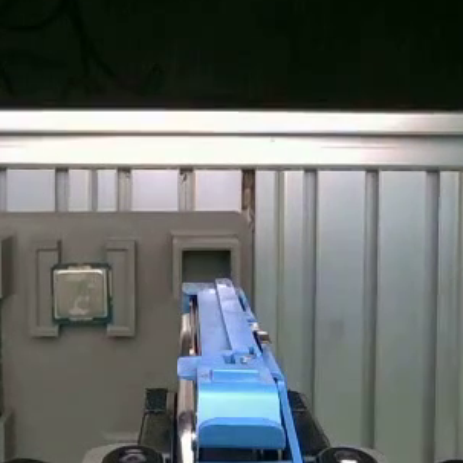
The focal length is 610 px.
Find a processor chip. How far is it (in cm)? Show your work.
Pixel: (81, 297)
Opposite edges: (52, 293), (107, 293)
Size in pixels = 107 - 52 = 55 px
Actual size ≈ 3.4 cm
Distance from the camera = focal length × actual size / size in pixels = 610 × 3.4 / 55 = 37.7 cm
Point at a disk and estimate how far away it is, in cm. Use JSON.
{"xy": [229, 408], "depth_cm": 12.3}
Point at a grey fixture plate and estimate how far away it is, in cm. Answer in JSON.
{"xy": [81, 341], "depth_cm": 38.0}
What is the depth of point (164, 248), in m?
0.380
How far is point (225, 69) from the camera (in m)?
1.219
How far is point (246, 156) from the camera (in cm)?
39.0
